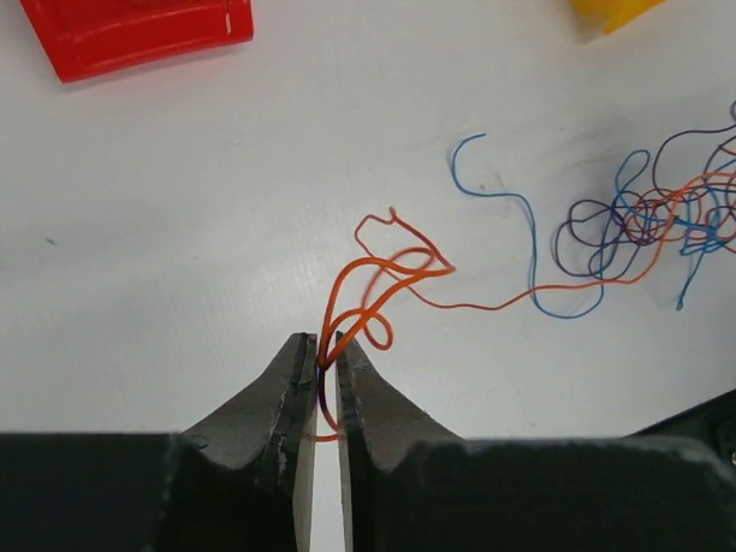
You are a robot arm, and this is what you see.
### With 8.6 inches more along my pointing direction, would I still be short of the yellow bin located at (612, 11)? Write 1 for yes and 0 for no.
1

### Relative to the TCP, is the yellow bin located at (612, 11) off to the right? Write 1 for yes and 0 for no.
1

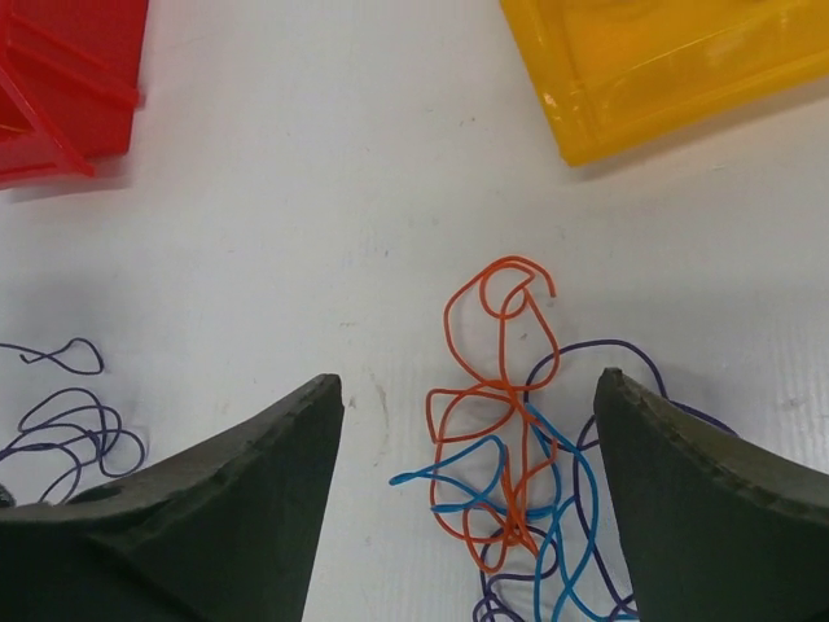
### With 2.7 inches more along my pointing direction, would I still be short of the yellow bin located at (643, 65)? Write 1 for yes and 0 for no.
1

### Relative to the TCP, is the red bin located at (31, 61) off to the right? Write 1 for yes and 0 for no.
0

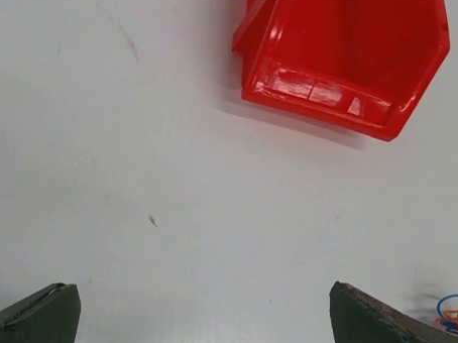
### With 19 inches more along my pointing direction, would I still be short of the red bin located at (344, 50)? Write 1 for yes and 0 for no.
0

### Relative to the TCP, is the red bin located at (344, 50) off to the right? Write 1 for yes and 0 for no.
1

